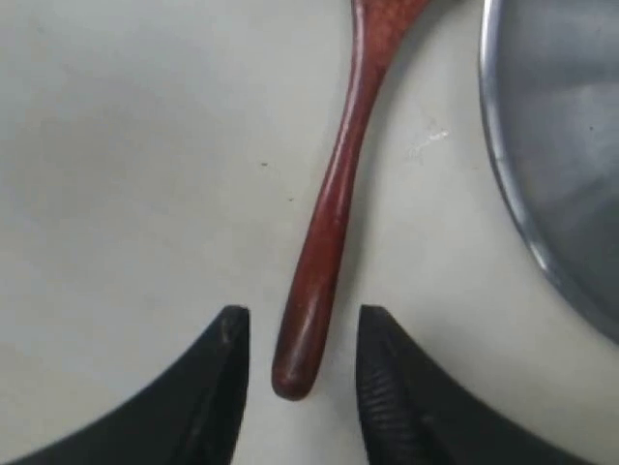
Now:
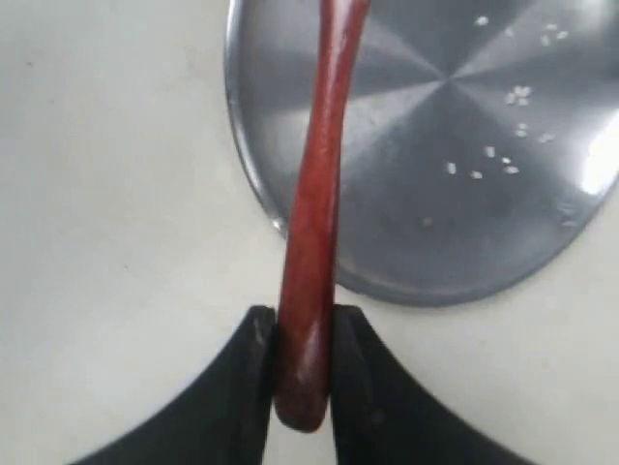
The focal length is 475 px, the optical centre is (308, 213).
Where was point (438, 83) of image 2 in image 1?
out of view
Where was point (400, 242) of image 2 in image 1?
out of view
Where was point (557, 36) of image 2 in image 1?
out of view
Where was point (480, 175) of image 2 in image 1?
out of view
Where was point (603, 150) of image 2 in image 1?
out of view
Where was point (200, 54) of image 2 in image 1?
[442, 112]
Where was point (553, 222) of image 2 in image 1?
out of view
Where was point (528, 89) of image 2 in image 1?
out of view
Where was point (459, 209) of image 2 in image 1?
out of view
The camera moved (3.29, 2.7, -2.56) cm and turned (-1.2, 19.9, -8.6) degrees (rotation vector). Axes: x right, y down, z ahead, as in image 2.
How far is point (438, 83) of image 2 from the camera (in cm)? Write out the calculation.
In image 1: out of view, so can't triangulate
Estimated depth ≈ 20.8 cm
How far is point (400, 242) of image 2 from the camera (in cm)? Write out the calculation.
In image 1: out of view, so can't triangulate
Estimated depth ≈ 21.6 cm
